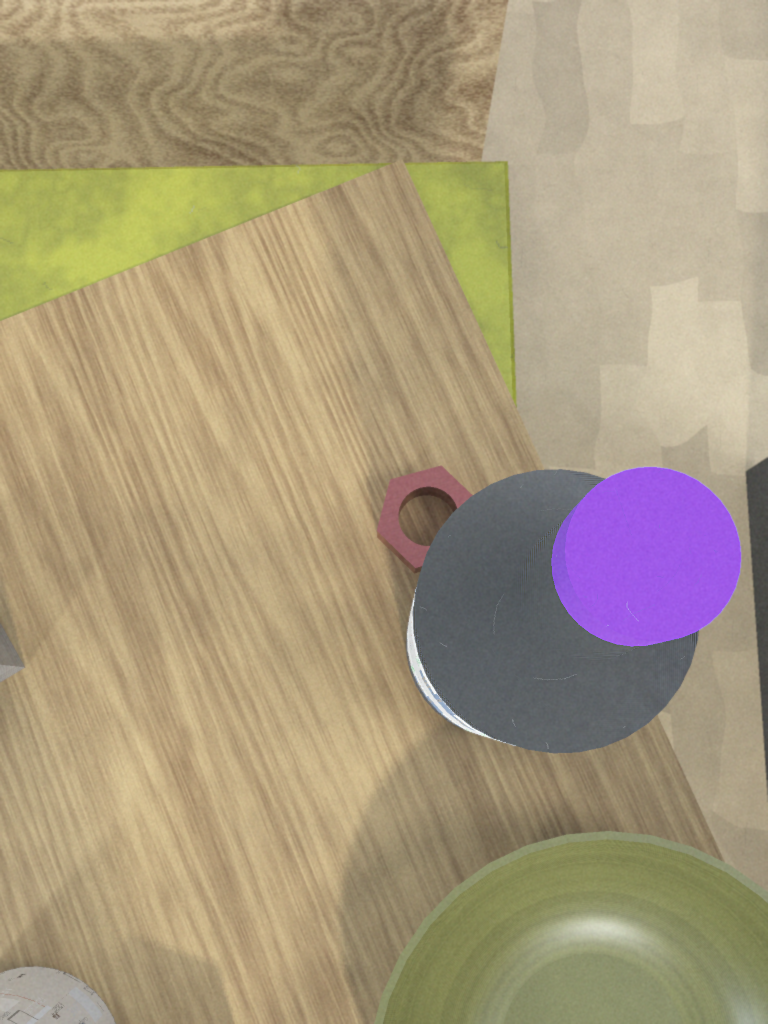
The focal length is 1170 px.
<question>the nut seen at (401, 496) or the bottle seen at (569, 604) nearer to camera</question>
<answer>the bottle</answer>
<question>point (414, 240) or point (514, 890) nearer to camera</question>
<answer>point (514, 890)</answer>
<question>point (750, 899) or point (585, 303) nearer to camera</question>
<answer>point (750, 899)</answer>
